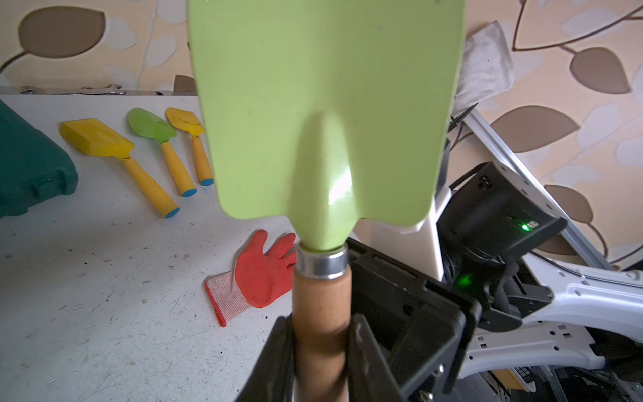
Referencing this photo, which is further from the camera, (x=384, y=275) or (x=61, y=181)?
(x=61, y=181)

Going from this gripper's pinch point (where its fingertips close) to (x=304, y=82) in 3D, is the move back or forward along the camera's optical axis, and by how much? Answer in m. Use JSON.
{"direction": "back", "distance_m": 0.037}

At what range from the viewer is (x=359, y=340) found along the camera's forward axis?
0.247ft

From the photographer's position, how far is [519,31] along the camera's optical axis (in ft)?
1.448

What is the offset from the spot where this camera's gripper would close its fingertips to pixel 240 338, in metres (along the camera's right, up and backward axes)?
(-0.124, -0.149, -0.250)

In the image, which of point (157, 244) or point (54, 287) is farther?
point (157, 244)

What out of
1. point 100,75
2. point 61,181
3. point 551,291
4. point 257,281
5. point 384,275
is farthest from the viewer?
point 100,75

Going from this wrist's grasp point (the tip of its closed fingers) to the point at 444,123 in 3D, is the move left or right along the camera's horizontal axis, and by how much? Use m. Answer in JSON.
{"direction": "right", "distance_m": 0.032}

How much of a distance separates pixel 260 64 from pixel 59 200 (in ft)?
1.357

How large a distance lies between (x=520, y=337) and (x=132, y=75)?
2.732 ft

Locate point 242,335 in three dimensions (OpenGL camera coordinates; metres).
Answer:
(-0.121, -0.197, -0.349)

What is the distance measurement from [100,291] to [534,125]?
0.800m

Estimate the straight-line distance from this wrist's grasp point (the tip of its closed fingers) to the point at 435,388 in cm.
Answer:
7.9

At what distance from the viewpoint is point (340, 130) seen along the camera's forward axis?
0.203ft

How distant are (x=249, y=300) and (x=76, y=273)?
0.219 metres

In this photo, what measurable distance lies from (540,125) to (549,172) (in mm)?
101

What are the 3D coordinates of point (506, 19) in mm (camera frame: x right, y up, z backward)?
(368, 335, -444)

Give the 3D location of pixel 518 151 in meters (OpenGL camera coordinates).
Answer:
(0.446, 0.102, -0.504)

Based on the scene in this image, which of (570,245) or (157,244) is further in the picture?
(570,245)

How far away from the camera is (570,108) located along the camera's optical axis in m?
0.447

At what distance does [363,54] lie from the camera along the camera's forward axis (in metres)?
0.055

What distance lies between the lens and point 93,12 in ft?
1.176

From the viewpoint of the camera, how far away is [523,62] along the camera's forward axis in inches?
17.86

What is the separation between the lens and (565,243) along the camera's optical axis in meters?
0.520

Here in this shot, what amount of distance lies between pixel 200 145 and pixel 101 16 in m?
0.230

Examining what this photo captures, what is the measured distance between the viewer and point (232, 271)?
0.389 meters

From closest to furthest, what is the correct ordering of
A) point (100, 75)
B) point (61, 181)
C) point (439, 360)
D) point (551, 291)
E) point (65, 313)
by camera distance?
point (439, 360) → point (551, 291) → point (65, 313) → point (61, 181) → point (100, 75)
